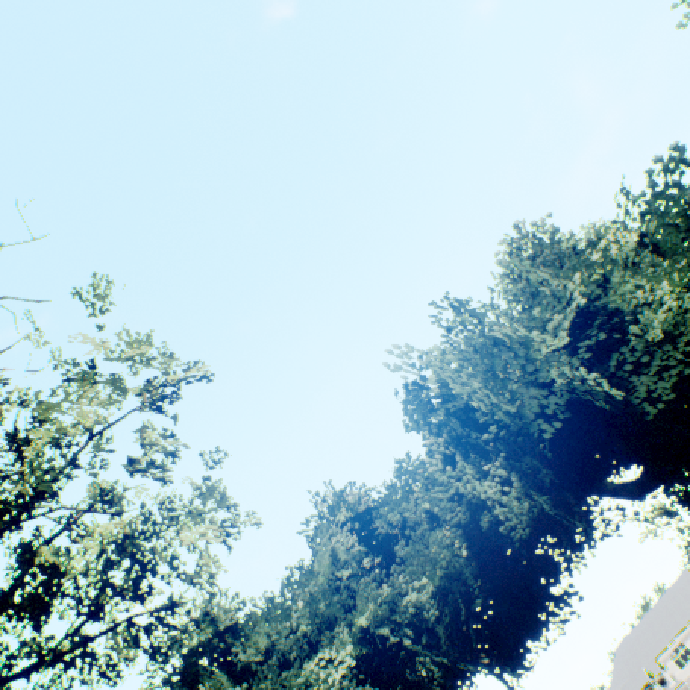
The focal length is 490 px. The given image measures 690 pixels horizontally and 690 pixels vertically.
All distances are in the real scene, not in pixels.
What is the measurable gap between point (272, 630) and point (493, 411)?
22610 millimetres

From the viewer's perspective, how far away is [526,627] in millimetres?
33419

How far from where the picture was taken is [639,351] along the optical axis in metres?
15.6

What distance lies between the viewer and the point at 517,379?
20591mm

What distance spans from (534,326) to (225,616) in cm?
2716

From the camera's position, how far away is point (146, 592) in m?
13.1

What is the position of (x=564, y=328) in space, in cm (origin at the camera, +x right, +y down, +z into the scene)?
(842, -54, 1837)

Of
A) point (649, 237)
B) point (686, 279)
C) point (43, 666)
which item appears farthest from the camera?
point (649, 237)

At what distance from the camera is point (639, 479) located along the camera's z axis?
989 inches

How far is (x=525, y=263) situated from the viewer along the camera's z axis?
27886 mm

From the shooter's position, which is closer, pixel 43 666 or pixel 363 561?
pixel 43 666

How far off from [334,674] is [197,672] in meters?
13.3

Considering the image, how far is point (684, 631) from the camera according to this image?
56334 millimetres

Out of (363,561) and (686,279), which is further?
(363,561)

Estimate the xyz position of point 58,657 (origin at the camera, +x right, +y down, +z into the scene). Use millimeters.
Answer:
(-7012, 7713, 11389)

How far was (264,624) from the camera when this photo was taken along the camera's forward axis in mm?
31532

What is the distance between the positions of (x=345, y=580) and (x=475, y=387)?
82.3ft

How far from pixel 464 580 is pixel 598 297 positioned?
25.4 metres

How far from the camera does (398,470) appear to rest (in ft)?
167

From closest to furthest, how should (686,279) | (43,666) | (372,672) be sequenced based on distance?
(43,666)
(686,279)
(372,672)

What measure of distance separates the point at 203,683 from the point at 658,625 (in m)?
60.8

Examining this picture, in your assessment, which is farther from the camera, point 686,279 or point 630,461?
point 630,461

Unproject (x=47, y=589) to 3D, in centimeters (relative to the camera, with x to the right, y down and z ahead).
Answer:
(-722, 600, 1149)
